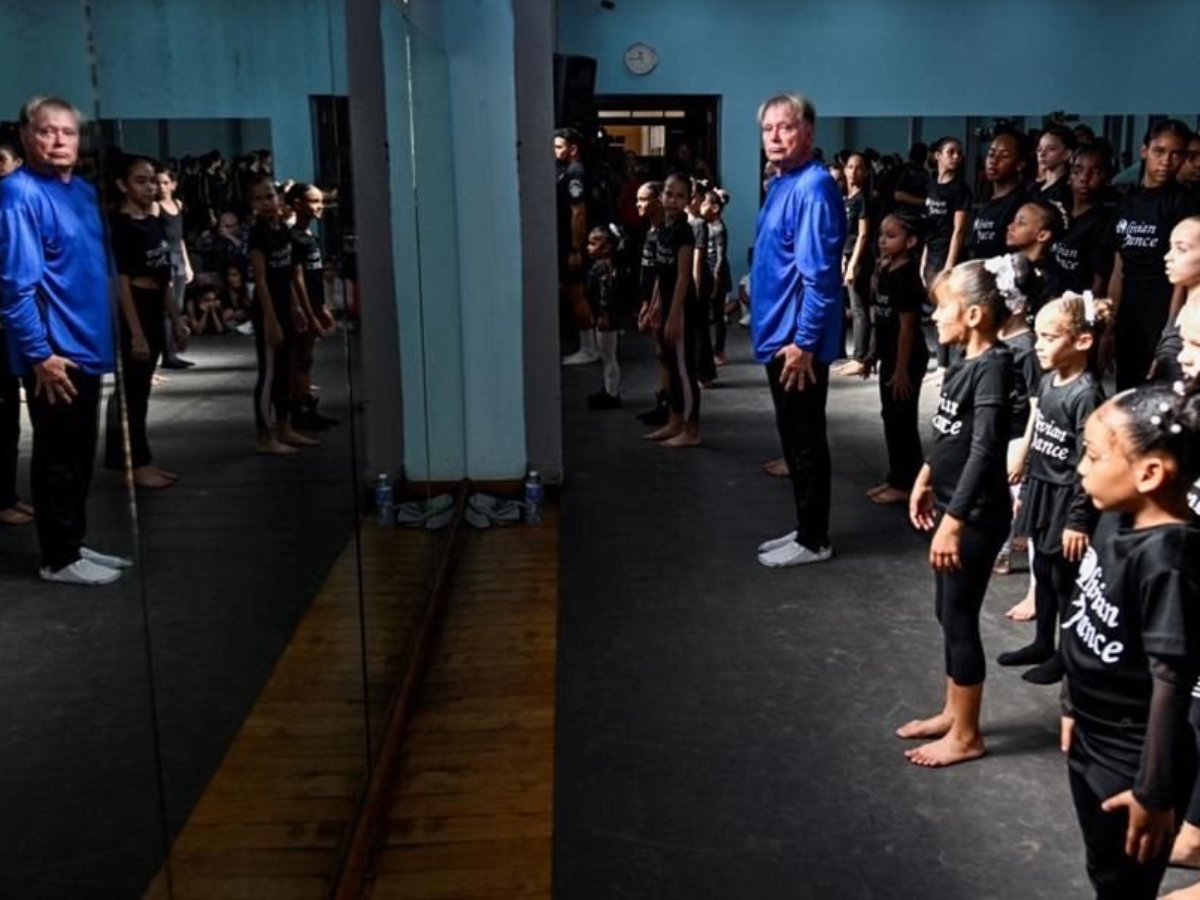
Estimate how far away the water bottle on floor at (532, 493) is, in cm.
545.7
